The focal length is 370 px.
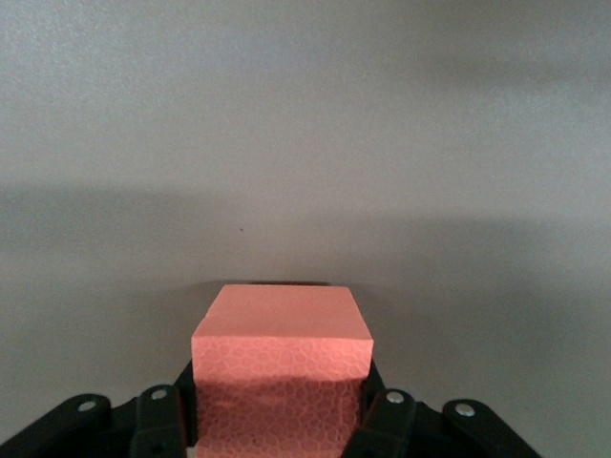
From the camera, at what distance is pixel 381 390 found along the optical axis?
0.121m

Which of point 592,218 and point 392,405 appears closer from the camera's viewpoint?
point 392,405

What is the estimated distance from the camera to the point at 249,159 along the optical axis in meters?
0.176

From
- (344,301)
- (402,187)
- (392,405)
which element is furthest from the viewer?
(402,187)

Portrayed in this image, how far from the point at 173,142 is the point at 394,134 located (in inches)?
4.12

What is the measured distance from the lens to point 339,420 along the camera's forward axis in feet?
0.418

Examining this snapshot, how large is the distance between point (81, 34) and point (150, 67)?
30 mm

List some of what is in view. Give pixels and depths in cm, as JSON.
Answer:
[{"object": "orange block", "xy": [279, 367], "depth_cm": 12.2}]

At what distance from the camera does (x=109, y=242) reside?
0.592 ft

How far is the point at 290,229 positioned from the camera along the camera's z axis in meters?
0.185

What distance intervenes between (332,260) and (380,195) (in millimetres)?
41

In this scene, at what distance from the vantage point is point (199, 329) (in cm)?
12.4

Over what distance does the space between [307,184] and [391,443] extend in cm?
12.1

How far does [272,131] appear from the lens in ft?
0.569

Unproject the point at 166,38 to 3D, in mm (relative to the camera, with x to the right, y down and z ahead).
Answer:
(-62, -85, 161)

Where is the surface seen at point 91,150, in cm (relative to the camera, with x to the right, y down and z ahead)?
(-10.0, -3.8, 16.9)

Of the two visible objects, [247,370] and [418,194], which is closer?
[247,370]

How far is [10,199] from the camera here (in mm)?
172
